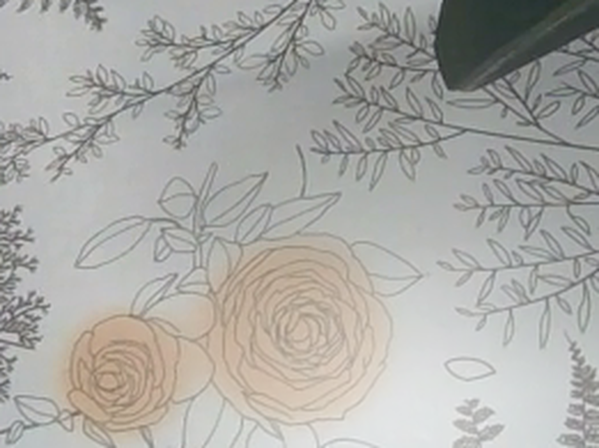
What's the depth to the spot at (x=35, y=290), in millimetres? 212
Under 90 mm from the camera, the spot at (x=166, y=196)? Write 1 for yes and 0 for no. 0
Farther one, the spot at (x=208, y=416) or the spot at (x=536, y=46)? spot at (x=208, y=416)
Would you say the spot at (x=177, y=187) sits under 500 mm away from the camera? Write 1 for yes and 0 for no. 1
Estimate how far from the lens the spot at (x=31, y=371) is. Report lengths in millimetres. 208
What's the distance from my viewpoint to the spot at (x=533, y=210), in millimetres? 193
